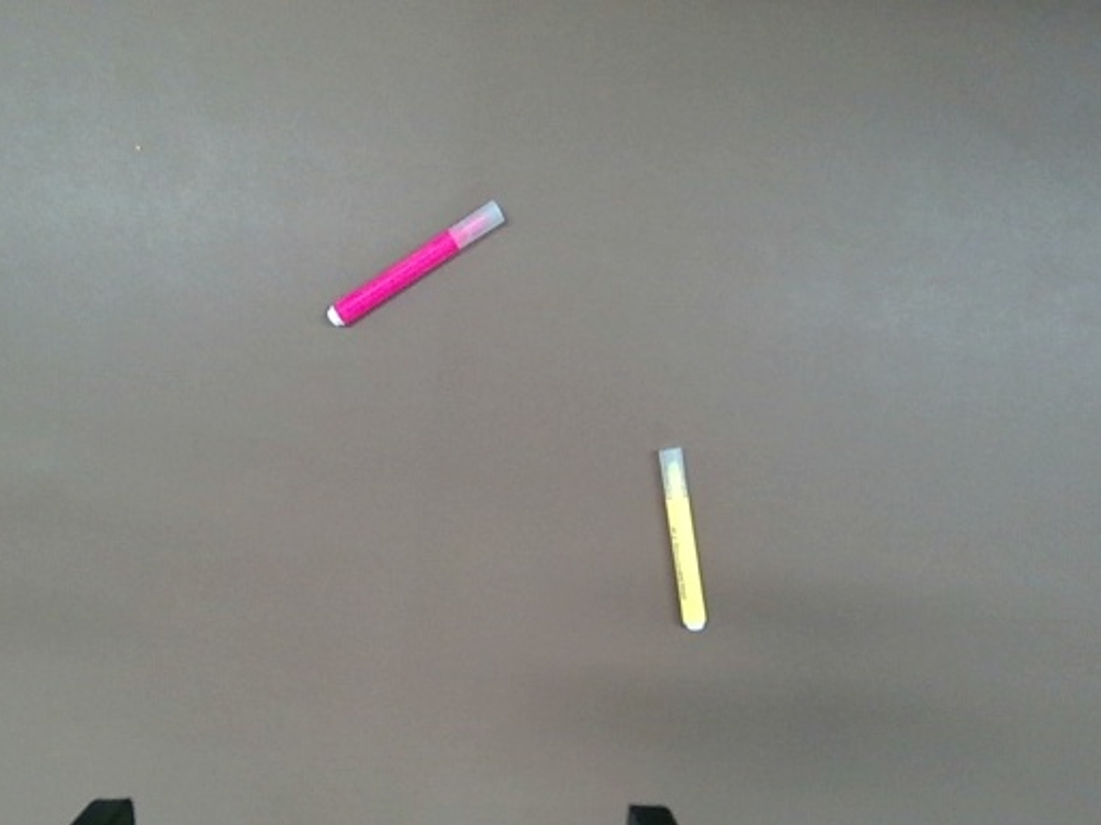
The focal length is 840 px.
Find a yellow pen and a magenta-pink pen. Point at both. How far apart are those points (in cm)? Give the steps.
Yellow pen: pixel (671, 457), depth: about 58.0 cm
Magenta-pink pen: pixel (485, 220), depth: about 55.0 cm
Gap in the image plane: about 20.2 cm
Depth gap = 58.0 - 55.0 = 3.0 cm
Total distance = sqrt(gap in the image plane^2 + depth gap^2) = sqrt(20.2^2 + 3.0^2) = 20.4 cm
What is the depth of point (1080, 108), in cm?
52.9
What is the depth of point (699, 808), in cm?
63.4
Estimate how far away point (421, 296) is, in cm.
56.6
